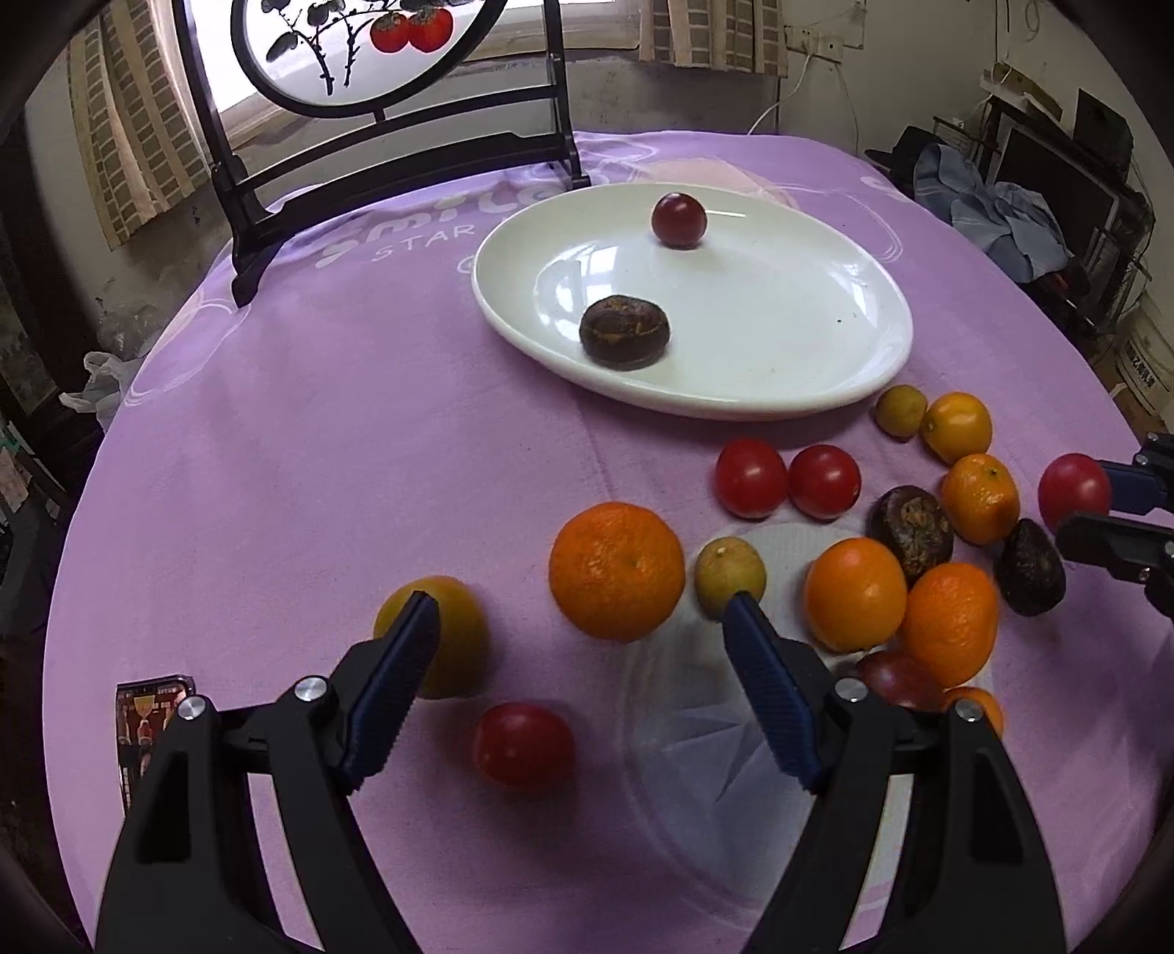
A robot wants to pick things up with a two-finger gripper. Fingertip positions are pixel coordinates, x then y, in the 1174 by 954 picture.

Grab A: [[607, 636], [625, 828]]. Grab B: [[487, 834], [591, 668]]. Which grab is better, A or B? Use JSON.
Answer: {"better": "B", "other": "misses"}

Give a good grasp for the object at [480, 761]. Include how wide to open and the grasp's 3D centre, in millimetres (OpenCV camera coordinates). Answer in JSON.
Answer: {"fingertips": [[453, 740], [610, 748]], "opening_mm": 50, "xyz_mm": [-16, 82, 122]}

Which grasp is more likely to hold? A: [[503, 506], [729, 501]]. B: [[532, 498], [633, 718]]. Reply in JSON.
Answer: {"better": "B", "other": "slips"}

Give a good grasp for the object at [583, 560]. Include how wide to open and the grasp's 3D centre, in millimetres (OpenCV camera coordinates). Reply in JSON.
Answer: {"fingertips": [[555, 498], [690, 678]], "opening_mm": 81, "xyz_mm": [13, 34, 149]}

